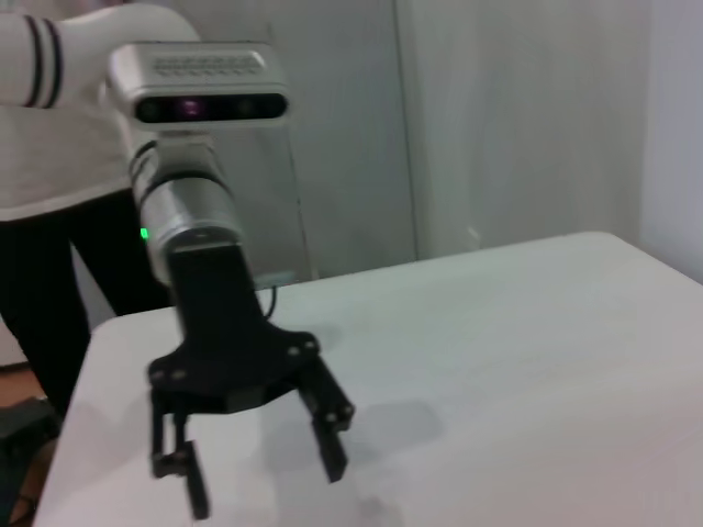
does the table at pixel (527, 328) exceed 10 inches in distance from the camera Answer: Yep.
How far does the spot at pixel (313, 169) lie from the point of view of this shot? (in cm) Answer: 205 centimeters.
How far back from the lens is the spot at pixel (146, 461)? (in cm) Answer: 50 centimeters.
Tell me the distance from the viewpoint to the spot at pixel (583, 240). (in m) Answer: 0.81 meters.
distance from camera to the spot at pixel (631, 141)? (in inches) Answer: 38 inches.
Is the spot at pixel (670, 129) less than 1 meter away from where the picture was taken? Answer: Yep.
